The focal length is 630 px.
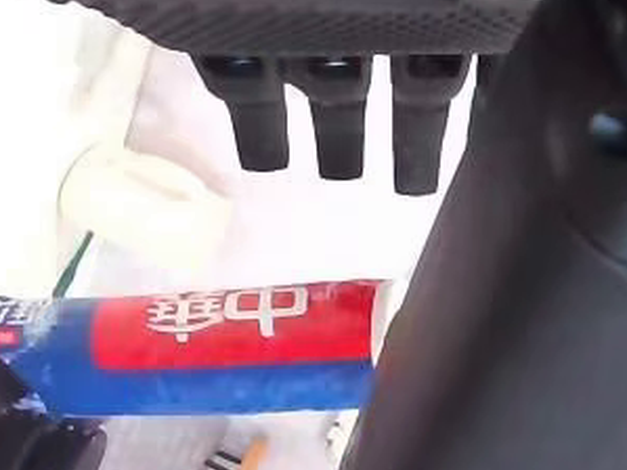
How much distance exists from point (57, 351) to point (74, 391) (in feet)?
0.040

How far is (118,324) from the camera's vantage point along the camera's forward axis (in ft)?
0.597

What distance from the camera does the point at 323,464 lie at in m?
0.752

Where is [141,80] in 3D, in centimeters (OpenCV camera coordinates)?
(-15.5, -14.4, 61.2)

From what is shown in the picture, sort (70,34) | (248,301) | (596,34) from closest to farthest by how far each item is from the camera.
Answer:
(596,34) → (248,301) → (70,34)

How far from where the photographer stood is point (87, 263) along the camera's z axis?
728mm

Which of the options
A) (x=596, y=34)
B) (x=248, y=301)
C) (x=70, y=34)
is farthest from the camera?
(x=70, y=34)

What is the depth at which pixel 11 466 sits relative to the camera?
0.240 metres

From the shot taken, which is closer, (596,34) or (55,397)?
(596,34)

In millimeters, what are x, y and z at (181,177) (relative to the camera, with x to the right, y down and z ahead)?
(-121, -56, 623)

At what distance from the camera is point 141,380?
17.5 centimetres

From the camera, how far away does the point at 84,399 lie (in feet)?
0.615

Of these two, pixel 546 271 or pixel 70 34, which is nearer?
pixel 546 271

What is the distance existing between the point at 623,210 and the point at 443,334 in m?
0.024

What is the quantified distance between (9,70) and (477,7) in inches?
21.89

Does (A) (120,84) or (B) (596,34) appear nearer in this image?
(B) (596,34)

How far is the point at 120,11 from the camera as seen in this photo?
0.075m

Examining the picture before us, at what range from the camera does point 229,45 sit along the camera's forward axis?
0.085 m

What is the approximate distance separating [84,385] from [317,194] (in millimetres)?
442

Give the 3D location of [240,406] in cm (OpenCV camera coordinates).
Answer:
(-1.7, 4.3, 16.5)

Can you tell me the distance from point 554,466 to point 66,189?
56.3 cm

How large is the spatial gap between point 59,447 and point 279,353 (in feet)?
0.429

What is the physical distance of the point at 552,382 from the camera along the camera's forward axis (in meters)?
0.060
